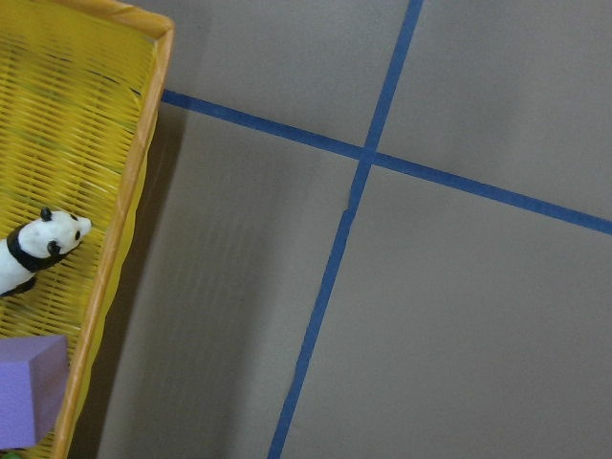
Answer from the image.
The 3D distance between the point at column 511, row 311 and the point at column 54, row 161 comes to 377 mm.
Looking at the point at column 143, row 155 and the point at column 511, row 311, the one further back is the point at column 511, row 311.
From where the picture was taken, the point at column 335, row 276 is about 352 mm away.
Between the point at column 335, row 276 and the point at column 143, row 155, the distance is 168 mm.
